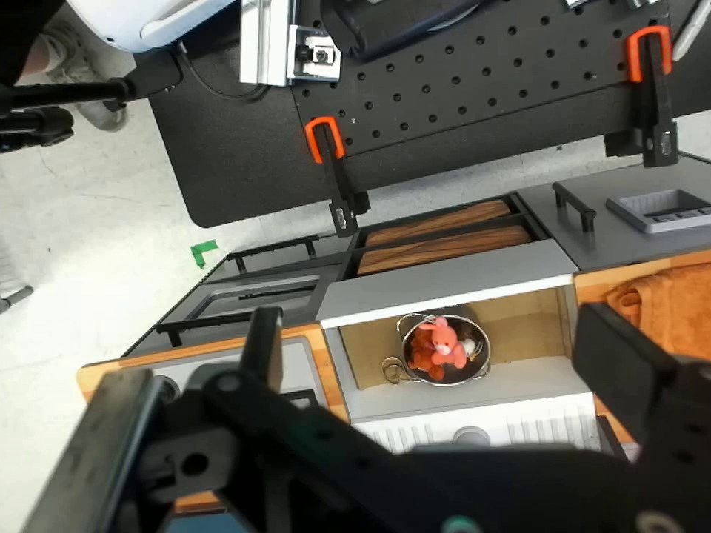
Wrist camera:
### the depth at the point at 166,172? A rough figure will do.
51 inches.

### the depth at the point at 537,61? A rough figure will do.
18 inches.

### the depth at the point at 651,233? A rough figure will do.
30 inches.

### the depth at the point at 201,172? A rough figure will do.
21 inches.

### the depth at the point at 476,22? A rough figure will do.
17 inches.

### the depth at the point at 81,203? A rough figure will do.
53 inches.

